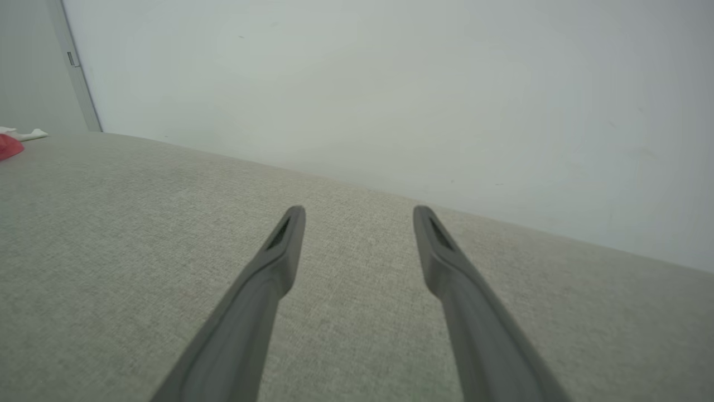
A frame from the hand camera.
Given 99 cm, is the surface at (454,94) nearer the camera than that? yes
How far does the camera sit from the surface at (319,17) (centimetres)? Looks like 43.4 cm.
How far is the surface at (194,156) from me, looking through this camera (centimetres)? 36.8 cm or so.
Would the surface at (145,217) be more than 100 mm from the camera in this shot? yes
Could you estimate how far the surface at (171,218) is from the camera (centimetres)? Close to 21.7 cm.
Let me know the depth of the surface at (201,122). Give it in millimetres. Close to 616 mm.
